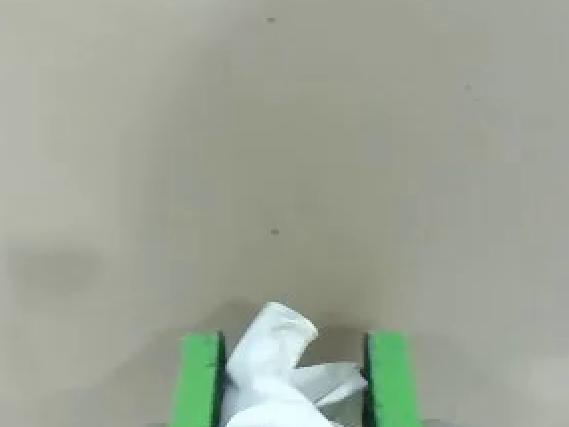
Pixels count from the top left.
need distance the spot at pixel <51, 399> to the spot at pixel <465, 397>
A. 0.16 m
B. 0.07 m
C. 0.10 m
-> C.
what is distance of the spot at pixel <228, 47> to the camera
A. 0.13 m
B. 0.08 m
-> A.
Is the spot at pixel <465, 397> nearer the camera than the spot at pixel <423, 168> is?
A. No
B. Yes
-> A.
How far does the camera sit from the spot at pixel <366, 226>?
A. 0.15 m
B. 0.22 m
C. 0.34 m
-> A.
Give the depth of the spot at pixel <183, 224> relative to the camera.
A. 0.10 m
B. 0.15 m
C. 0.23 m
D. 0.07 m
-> B.
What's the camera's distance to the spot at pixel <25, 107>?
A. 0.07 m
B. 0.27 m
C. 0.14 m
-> C.
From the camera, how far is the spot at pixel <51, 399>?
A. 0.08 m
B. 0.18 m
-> B.
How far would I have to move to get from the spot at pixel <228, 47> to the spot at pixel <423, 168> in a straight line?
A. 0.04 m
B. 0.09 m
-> A.
